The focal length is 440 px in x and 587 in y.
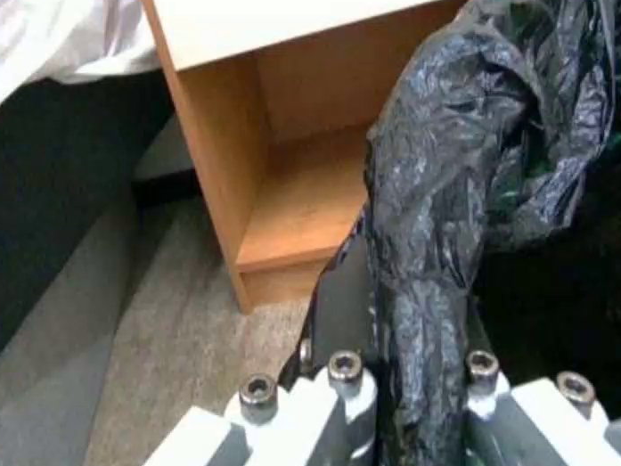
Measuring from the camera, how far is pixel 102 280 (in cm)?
67.4

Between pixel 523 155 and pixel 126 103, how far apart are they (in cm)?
54.7

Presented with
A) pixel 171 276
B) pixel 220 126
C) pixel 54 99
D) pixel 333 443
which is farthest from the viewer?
pixel 171 276

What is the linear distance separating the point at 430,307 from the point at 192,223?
822 mm

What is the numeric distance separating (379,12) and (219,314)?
1.298 ft

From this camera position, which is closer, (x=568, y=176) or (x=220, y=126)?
(x=568, y=176)

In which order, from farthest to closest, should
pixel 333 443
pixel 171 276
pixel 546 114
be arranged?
pixel 171 276, pixel 546 114, pixel 333 443

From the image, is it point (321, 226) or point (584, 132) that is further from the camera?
point (321, 226)

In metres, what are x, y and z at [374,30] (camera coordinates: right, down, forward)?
(0.111, -0.258, 0.753)

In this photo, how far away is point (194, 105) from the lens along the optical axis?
543 millimetres

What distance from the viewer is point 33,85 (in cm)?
42.5

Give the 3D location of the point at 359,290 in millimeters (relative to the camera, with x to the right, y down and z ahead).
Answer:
(14, 12, 119)

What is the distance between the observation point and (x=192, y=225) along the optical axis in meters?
0.867

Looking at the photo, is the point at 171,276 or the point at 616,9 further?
the point at 171,276

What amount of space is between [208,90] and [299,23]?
173mm

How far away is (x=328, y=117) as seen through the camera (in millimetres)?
829

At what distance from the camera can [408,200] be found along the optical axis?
0.111 metres

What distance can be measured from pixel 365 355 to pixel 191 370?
21.06 inches

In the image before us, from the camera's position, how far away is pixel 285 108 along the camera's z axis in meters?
0.830

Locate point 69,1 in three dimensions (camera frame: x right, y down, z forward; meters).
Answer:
(-0.187, -0.135, 0.360)

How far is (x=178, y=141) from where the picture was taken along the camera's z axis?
0.940 m

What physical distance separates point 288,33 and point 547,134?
37.4 cm

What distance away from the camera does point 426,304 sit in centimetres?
9.9
